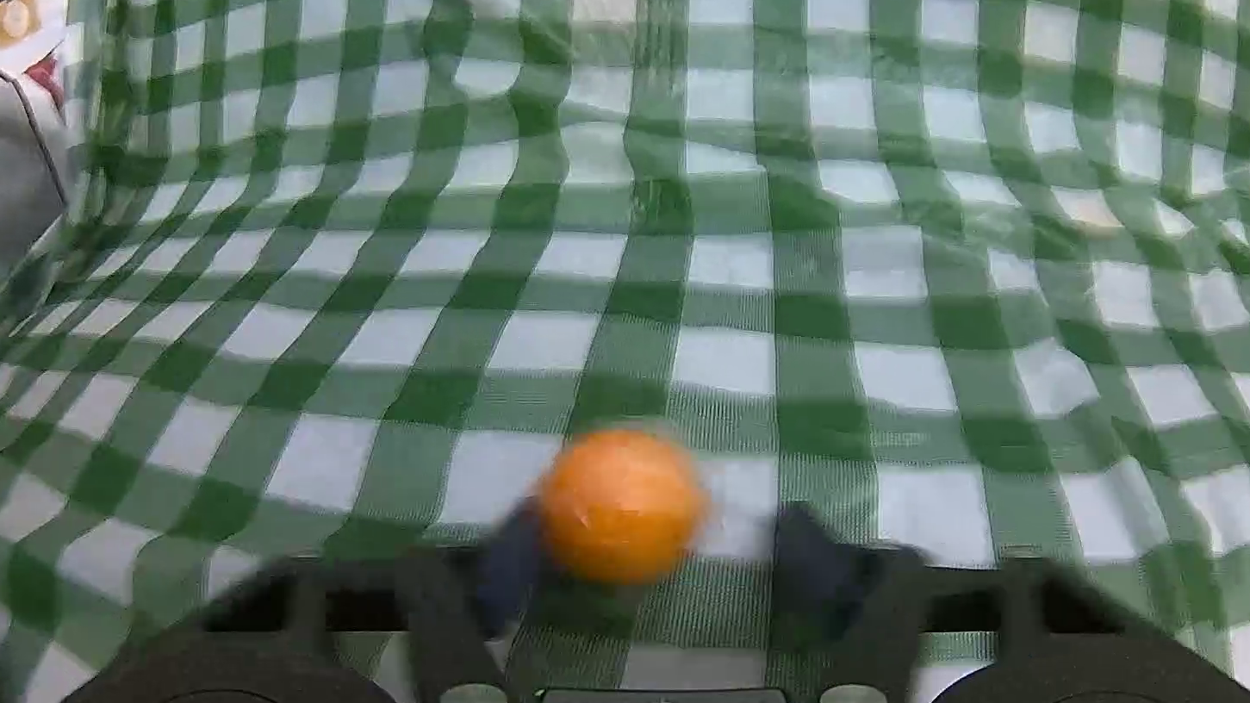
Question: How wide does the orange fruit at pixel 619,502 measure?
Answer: About 3.6 cm, judging by the image.

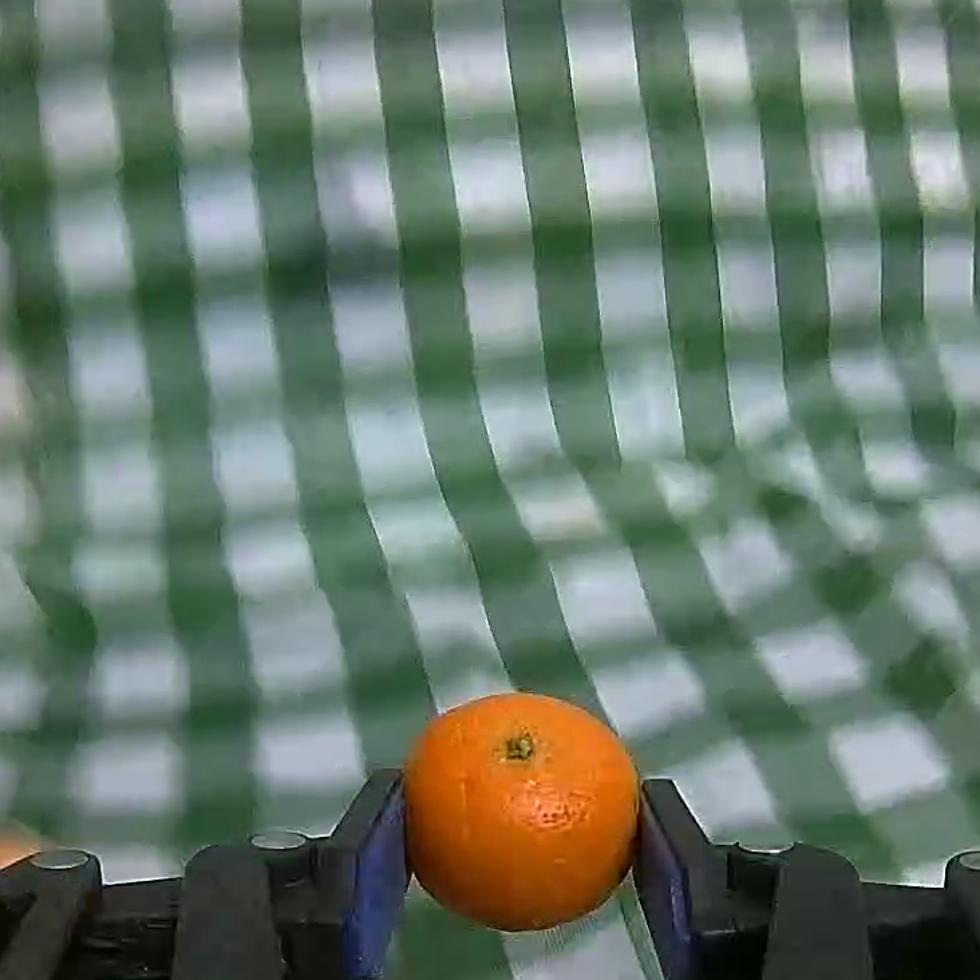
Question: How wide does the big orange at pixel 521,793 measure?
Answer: About 3.0 cm, judging by the image.

